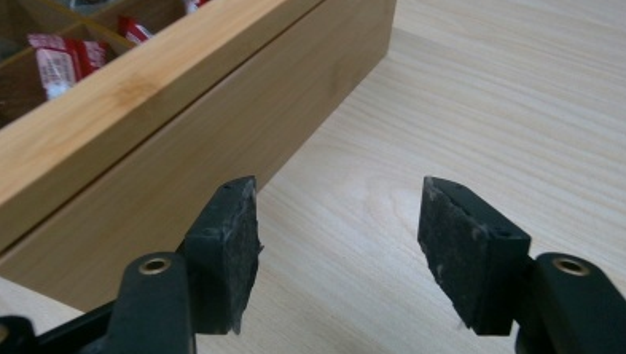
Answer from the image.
I want to know how far pixel (301, 286) is from the camera. Tell me briefly.
Approximately 15.5 cm.
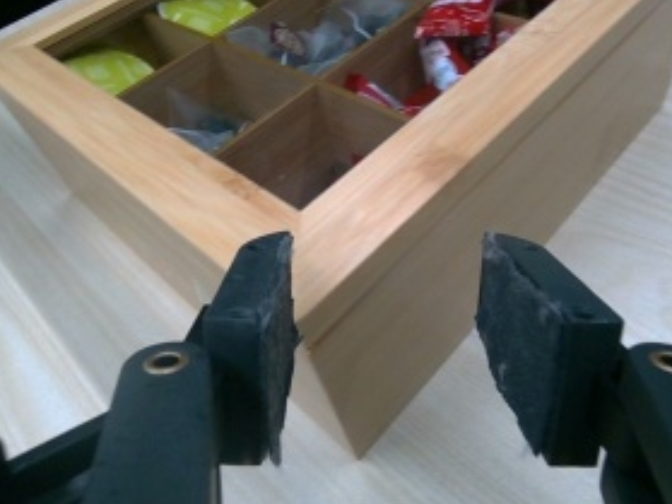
I want to know how far pixel (225, 338) is from the camera. Tell me briefly.
Approximately 7.1 cm.
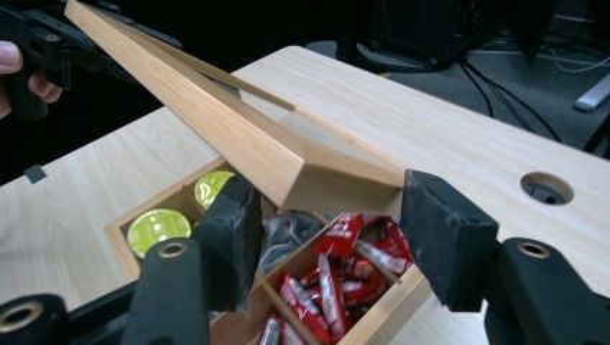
I want to know how far pixel (468, 62) is from the camera. Tell me briefly.
Approximately 172.0 cm.
